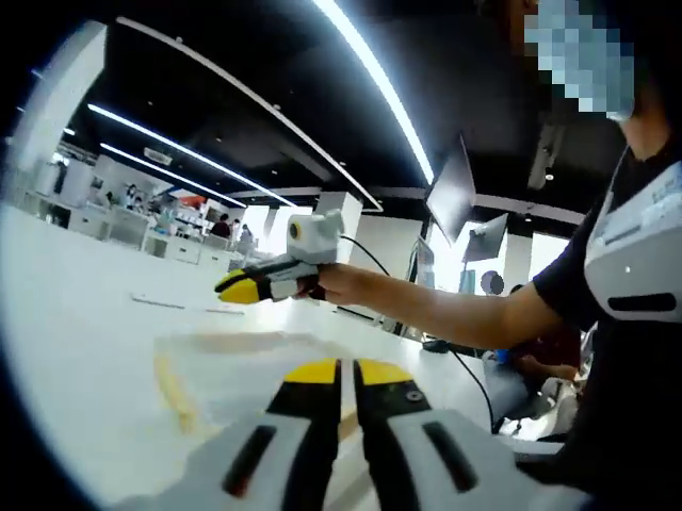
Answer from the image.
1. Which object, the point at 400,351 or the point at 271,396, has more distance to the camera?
The point at 400,351
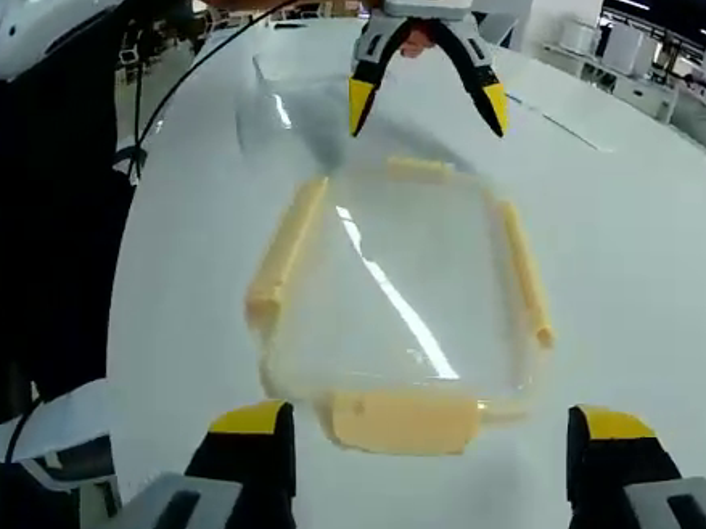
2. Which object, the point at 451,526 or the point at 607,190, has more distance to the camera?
The point at 607,190
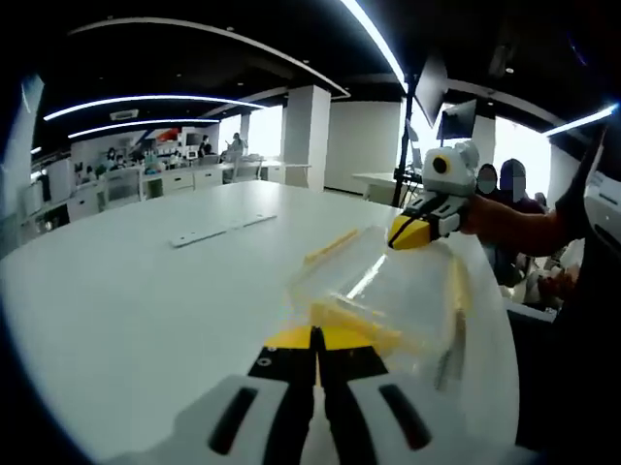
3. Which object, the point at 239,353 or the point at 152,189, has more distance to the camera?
The point at 152,189
